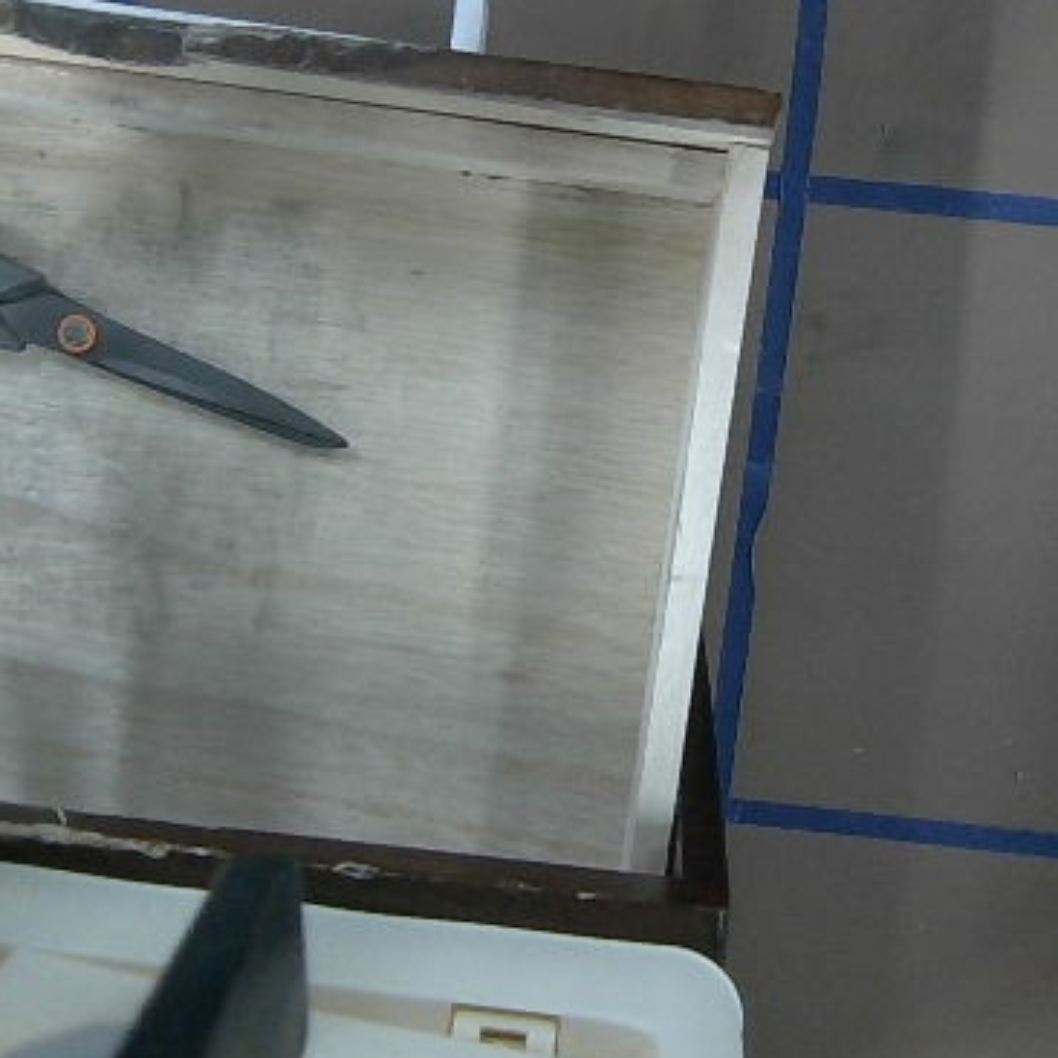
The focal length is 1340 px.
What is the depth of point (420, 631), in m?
0.386
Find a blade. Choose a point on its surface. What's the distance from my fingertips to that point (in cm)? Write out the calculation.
Where the fingertips would meet: pixel (703, 872), depth ≈ 16.0 cm
Blade: pixel (53, 322), depth ≈ 38.1 cm
Ahead = object depth − fingertip depth = 38.1 − 16.0 = 22.1 cm
Right of the fingertips ≈ -17.1 cm
Down from the fingertips ≈ -7.4 cm
Total distance = √(ahead² + right² + down²) = √(22.1² + (-17.1)² + (-7.4)²) = 28.9 cm
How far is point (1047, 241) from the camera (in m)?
0.478
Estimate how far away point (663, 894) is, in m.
0.306
